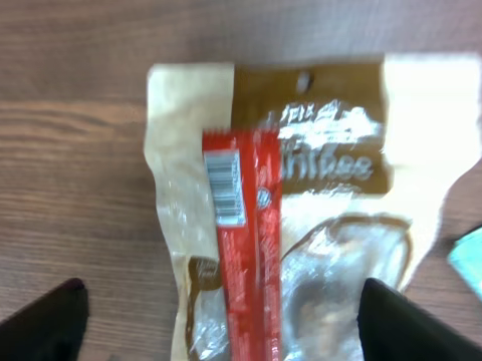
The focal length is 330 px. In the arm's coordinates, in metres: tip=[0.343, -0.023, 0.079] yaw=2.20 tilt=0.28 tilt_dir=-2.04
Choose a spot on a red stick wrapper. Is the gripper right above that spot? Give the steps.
Red stick wrapper: at (253, 262)
Going straight down, the gripper lands at: (232, 233)
Error right in the picture ≈ 0.009 m
Error up in the picture ≈ -0.013 m
Picture right, in the arm's axes = (cos(yaw), sin(yaw)) = (cos(2.20), sin(2.20)) = (-0.589, 0.808)
Picture up, in the arm's axes = (-sin(yaw), cos(yaw)) = (-0.808, -0.589)
Move = error right * picture right + error up * picture up = 0.009 * (-0.589, 0.808) + (-0.013) * (-0.808, -0.589) = (0.005, 0.015) m
Goal = tip + move = (0.343, -0.023) + (0.005, 0.015) = (0.348, -0.008) m
Distance to move = sqrt(0.005^2 + 0.015^2) = 0.016 m
Lined up (within 0.02 m)? 0.016 < 0.02, so yes
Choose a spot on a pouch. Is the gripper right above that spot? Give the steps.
Pouch: at (419, 120)
Going straight down, the gripper lands at: (232, 233)
Error right in the picture ≈ 0.080 m
Error up in the picture ≈ 0.049 m
Picture right, in the arm's axes = (cos(yaw), sin(yaw)) = (cos(2.20), sin(2.20)) = (-0.589, 0.808)
Picture up, in the arm's axes = (-sin(yaw), cos(yaw)) = (-0.808, -0.589)
Move = error right * picture right + error up * picture up = 0.080 * (-0.589, 0.808) + 0.049 * (-0.808, -0.589) = (-0.087, 0.036) m
Goal = tip + move = (0.343, -0.023) + (-0.087, 0.036) = (0.256, 0.013) m
Distance to move = sqrt((-0.087)^2 + 0.036^2) = 0.094 m
Lined up (within 0.02 m)? 0.094 >= 0.02, so no
